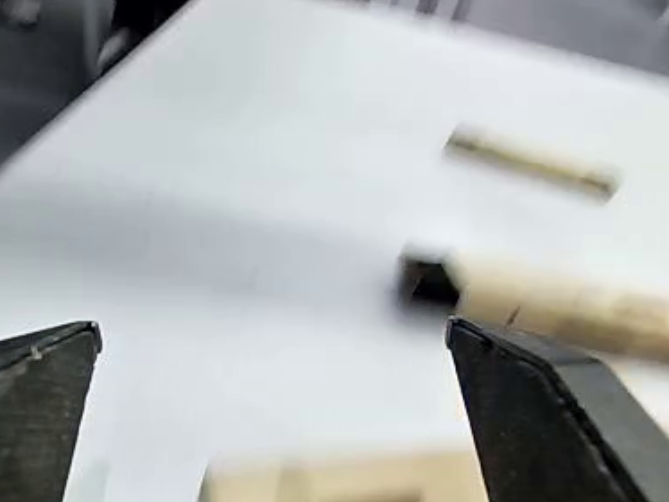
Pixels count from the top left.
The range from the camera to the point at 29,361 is 0.070 m.
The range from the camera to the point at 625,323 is 0.272 m.
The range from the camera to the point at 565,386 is 0.069 m.
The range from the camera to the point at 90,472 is 0.155 m.
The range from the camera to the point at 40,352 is 0.073 m.
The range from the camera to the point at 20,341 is 0.074 m.
